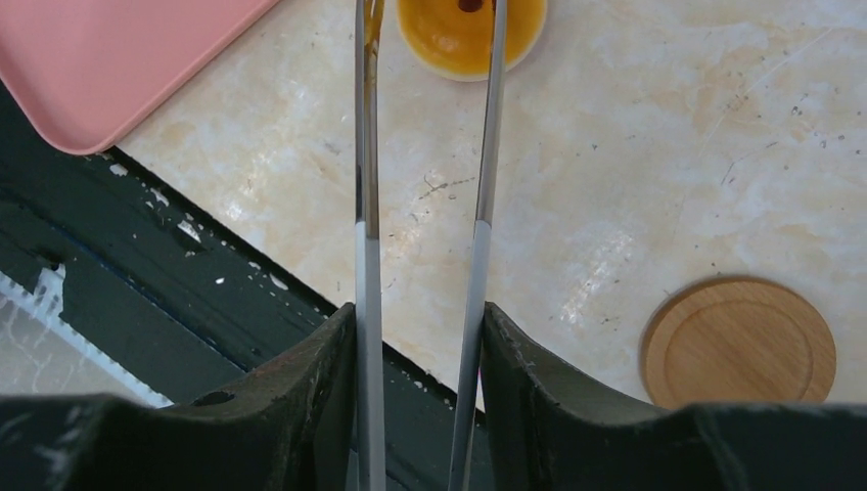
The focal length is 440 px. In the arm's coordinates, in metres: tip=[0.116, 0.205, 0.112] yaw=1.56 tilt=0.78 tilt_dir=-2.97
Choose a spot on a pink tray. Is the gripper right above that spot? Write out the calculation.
Pink tray: at (97, 55)
Where the gripper would land: (457, 266)
Offset right in the picture ≈ -0.218 m
Offset up in the picture ≈ 0.123 m
Picture right, in the arm's axes = (cos(yaw), sin(yaw)) = (cos(1.56), sin(1.56)) = (0.011, 1.000)
Picture up, in the arm's axes = (-sin(yaw), cos(yaw)) = (-1.000, 0.011)
Move = offset right × picture right + offset up × picture up = -0.218 × (0.011, 1.000) + 0.123 × (-1.000, 0.011) = (-0.125, -0.217) m
Target = tip + move = (0.116, 0.205) + (-0.125, -0.217) = (-0.009, -0.012) m
Length of the move = √((-0.125)² + (-0.217)²) = 0.250 m
Lined up (within 0.02 m)? 0.250 ≥ 0.02, so no
